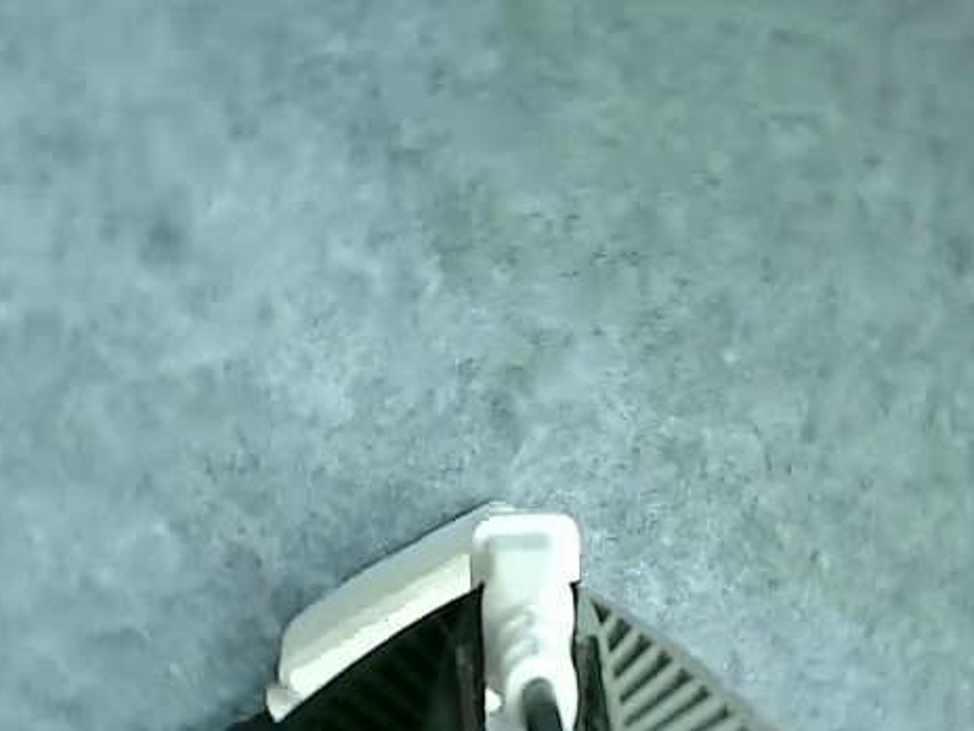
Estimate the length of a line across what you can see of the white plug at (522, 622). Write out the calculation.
Real size ≈ 1.2 cm
Opposite edges: (483, 622), (574, 622)
Size in pixels = 574 - 483 = 91 px
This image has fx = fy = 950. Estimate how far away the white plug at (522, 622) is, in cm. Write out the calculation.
Depth = focal length × real size / size in pixels = 950 × 1.2 / 91 = 12.5 cm
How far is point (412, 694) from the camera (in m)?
0.109
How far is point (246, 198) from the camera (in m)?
0.154
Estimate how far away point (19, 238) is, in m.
0.149
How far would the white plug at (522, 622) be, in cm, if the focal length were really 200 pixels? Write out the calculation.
Depth = focal length × real size / size in pixels = 200 × 1.2 / 91 = 2.6 cm
